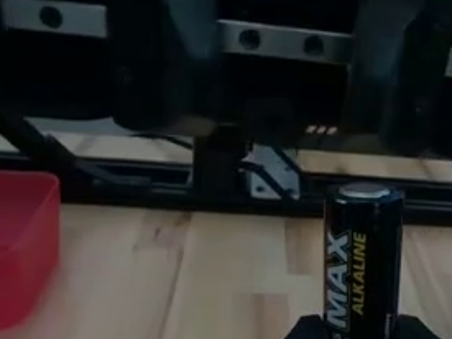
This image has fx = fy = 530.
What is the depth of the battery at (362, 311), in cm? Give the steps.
True size ≈ 1.2 cm
Edges: (324, 311), (396, 311)
Size in the image = 396 − 324 = 72 px
Distance = focal length × true size ÷ size in the image = 530 × 1.2 ÷ 72 = 8.8 cm
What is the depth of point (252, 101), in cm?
17.3
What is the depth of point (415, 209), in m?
0.561
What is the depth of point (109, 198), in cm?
52.8
